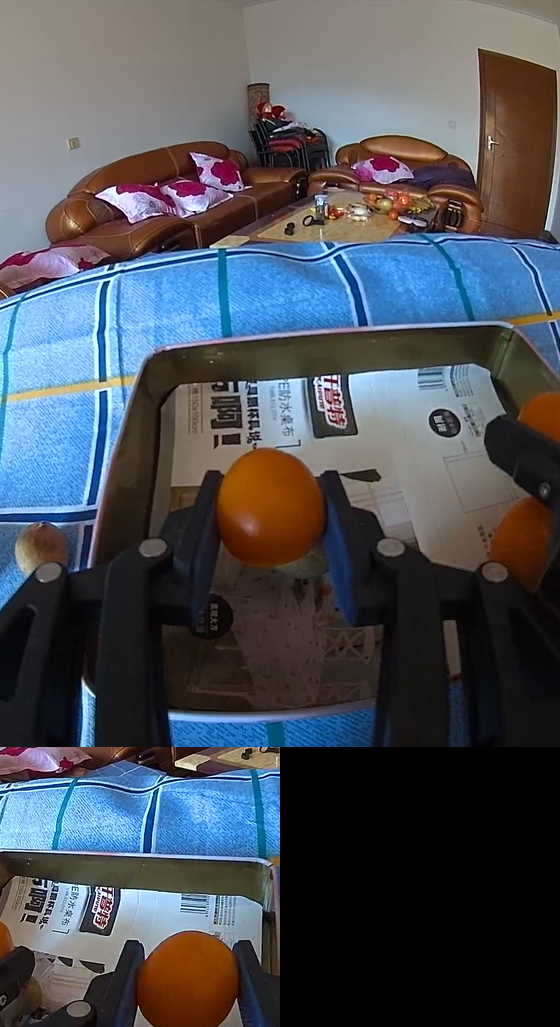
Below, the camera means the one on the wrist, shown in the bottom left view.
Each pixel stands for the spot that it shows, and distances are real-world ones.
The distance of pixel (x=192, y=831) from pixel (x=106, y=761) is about 166.5 cm.
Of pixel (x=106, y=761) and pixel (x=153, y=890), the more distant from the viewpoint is pixel (x=106, y=761).
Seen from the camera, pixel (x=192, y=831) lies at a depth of 21.8 cm.
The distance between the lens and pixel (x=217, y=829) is 21.3 cm.
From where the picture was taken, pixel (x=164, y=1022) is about 9.9 cm away.
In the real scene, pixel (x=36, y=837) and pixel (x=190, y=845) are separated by 13.0 cm, point to point.
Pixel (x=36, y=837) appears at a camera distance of 25.4 cm.
